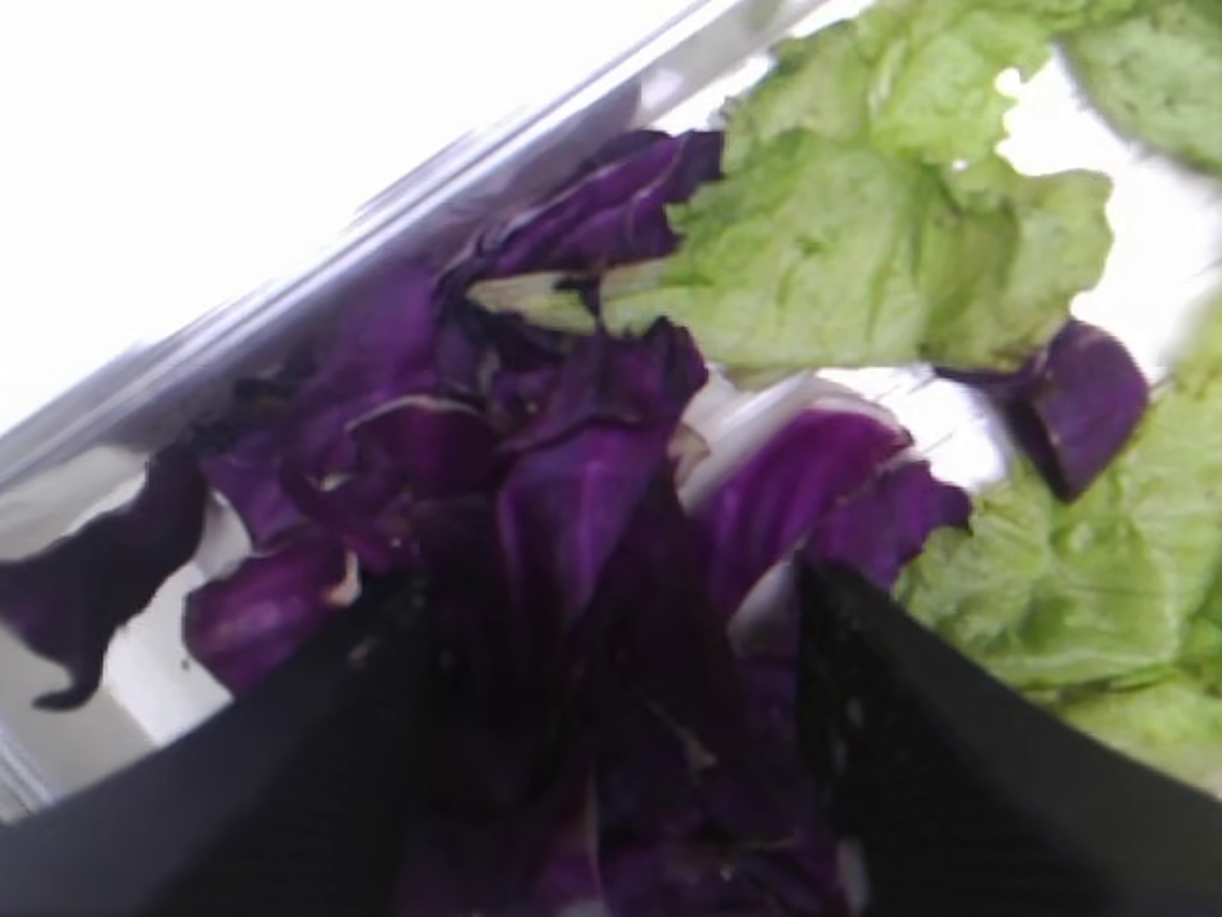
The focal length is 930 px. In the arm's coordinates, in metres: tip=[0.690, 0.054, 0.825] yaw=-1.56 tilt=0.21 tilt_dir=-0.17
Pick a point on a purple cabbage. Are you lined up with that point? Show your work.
Purple cabbage: at (575, 461)
Where the gripper would land: (620, 630)
Offset right in the image ≈ -0.006 m
Offset up in the image ≈ 0.023 m
Image right, in the arm's axes = (cos(yaw), sin(yaw)) = (cos(-1.56), sin(-1.56)) = (0.011, -1.000)
Image up, in the arm's axes = (-sin(yaw), cos(yaw)) = (1.000, 0.011)
Move = offset right × image right + offset up × image up = -0.006 × (0.011, -1.000) + 0.023 × (1.000, 0.011) = (0.023, 0.006) m
Target = tip + move = (0.690, 0.054) + (0.023, 0.006) = (0.713, 0.060) m
Distance to move = √(0.023² + 0.006²) = 0.024 m
Lined up (within 0.02 m)? 0.024 ≥ 0.02, so no
